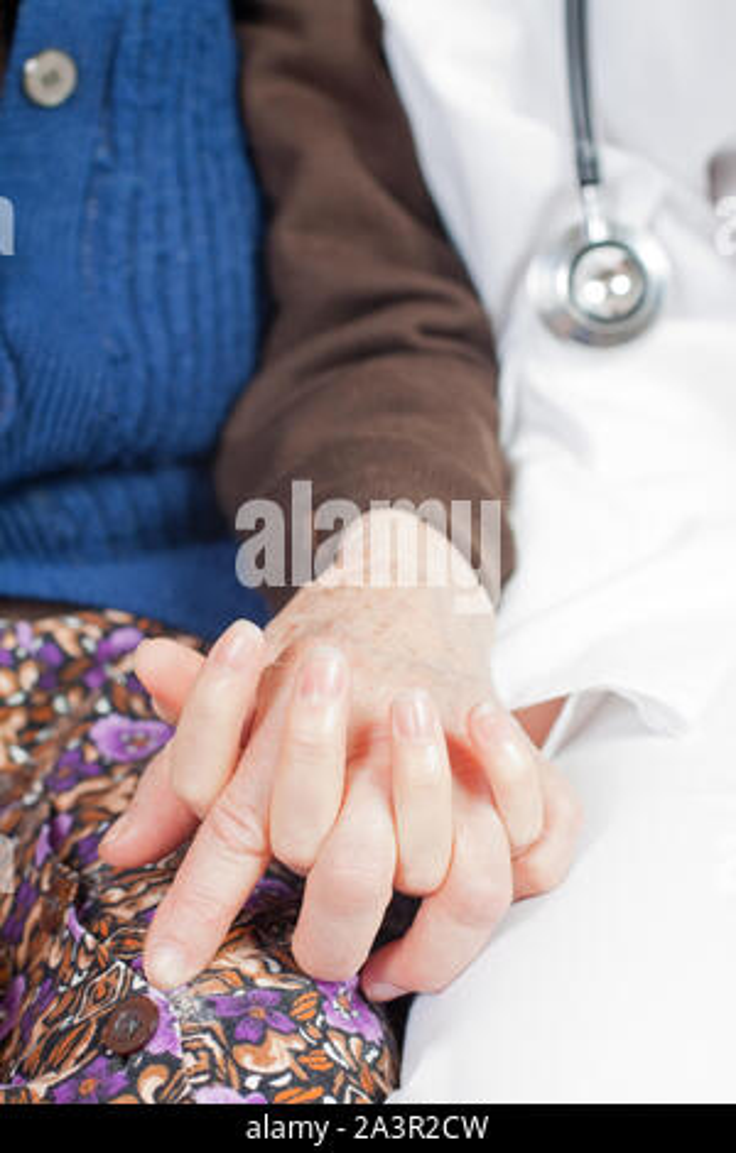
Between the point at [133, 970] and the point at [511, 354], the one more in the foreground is the point at [133, 970].
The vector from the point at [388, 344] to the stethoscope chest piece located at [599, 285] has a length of 7 centimeters.
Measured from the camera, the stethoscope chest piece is 60 centimeters away.
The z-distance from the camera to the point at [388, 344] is 63 centimeters.
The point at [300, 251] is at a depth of 63 centimeters.
